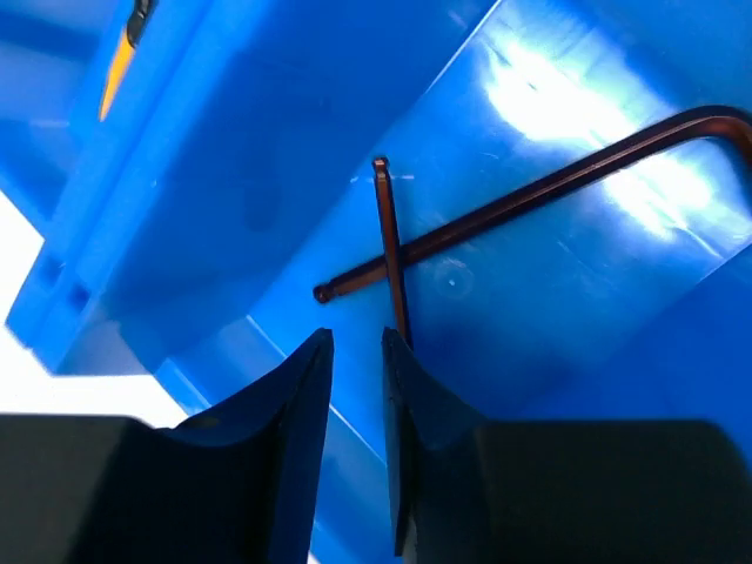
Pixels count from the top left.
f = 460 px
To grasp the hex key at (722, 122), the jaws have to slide right.
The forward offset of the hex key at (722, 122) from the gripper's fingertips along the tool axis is 0.06 m.
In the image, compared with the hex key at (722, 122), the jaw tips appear lower.
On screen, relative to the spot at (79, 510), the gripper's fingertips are higher.
